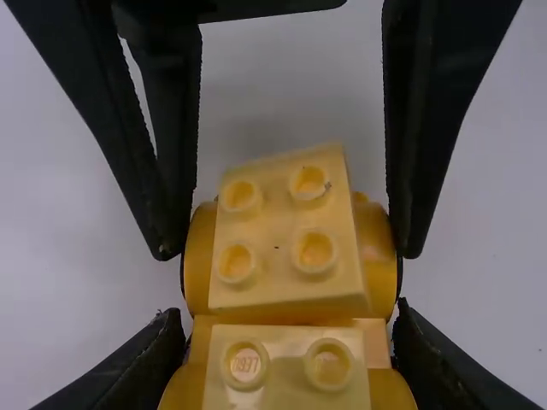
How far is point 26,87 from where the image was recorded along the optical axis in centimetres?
17.2

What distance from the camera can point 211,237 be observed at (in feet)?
0.291

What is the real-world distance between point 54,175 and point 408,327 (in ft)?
0.485

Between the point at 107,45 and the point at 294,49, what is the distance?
0.140 metres

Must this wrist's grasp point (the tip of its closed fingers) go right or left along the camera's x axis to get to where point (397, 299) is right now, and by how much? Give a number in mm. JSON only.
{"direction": "right", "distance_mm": 32}

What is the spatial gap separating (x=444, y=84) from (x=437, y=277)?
0.075 meters

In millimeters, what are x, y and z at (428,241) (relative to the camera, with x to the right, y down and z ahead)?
(54, 12, 122)

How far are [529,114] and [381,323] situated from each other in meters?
0.139

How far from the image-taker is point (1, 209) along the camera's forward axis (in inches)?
5.22

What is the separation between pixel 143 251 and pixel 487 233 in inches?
5.01

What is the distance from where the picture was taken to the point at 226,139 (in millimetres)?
150

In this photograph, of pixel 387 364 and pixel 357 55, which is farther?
pixel 357 55

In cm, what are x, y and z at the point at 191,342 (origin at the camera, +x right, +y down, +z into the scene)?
(-2.0, 3.0, 7.5)

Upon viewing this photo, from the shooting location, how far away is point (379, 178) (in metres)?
0.136

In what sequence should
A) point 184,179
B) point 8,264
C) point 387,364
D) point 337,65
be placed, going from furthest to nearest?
point 337,65 > point 8,264 > point 184,179 > point 387,364

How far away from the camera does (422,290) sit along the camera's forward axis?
0.112 meters

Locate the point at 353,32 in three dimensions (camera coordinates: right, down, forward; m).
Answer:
(0.042, -0.101, 0.191)

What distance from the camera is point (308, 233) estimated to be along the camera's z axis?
0.073 metres

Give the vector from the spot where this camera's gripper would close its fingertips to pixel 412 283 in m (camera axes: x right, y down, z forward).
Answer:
(0.044, -0.009, 0.019)

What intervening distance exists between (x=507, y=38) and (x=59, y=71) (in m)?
0.220

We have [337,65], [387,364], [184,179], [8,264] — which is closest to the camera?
[387,364]

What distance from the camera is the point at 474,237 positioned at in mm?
122

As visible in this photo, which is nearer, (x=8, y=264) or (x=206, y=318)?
(x=206, y=318)

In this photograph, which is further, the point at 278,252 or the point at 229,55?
the point at 229,55

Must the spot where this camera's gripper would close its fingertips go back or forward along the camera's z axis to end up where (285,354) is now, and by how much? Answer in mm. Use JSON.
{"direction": "back", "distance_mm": 28}

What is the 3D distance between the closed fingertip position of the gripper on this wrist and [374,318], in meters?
0.028

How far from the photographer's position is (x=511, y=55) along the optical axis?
0.178m
